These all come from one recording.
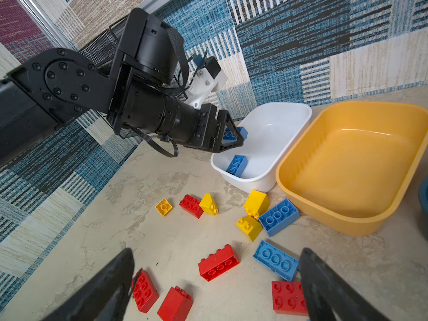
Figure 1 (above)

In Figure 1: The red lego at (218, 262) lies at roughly 11.7 in from the camera.
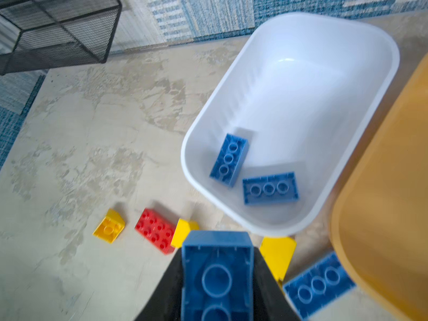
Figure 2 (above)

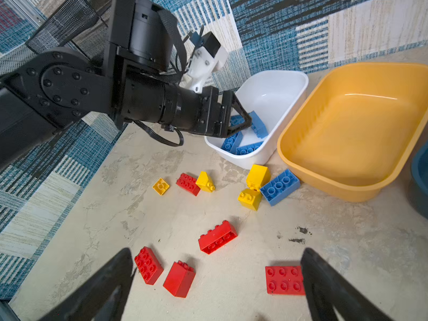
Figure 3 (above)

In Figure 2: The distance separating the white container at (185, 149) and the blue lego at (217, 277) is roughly 6.3 in.
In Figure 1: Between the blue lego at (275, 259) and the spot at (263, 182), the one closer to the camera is the blue lego at (275, 259).
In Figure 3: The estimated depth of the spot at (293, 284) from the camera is 9.3 in.
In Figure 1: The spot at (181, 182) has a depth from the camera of 21.2 in.
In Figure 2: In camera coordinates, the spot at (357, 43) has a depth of 8.1 in.
